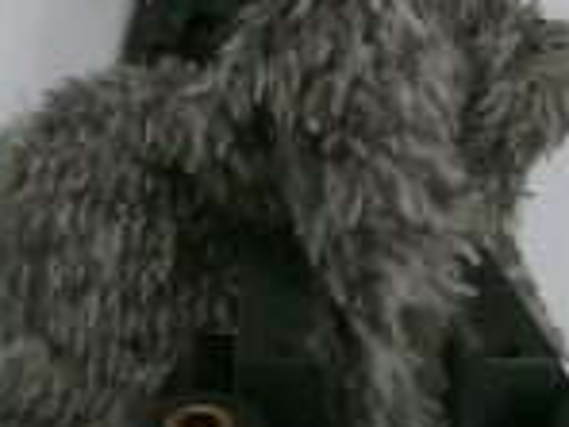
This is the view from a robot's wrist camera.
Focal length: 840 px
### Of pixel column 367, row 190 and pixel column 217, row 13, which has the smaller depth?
pixel column 367, row 190

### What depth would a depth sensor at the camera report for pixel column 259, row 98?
9.6 centimetres

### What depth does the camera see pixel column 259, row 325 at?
8.4 centimetres

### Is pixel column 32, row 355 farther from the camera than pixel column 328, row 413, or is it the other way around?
pixel column 32, row 355

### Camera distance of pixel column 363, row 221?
8.8 centimetres

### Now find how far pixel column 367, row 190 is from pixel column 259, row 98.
1.7 centimetres

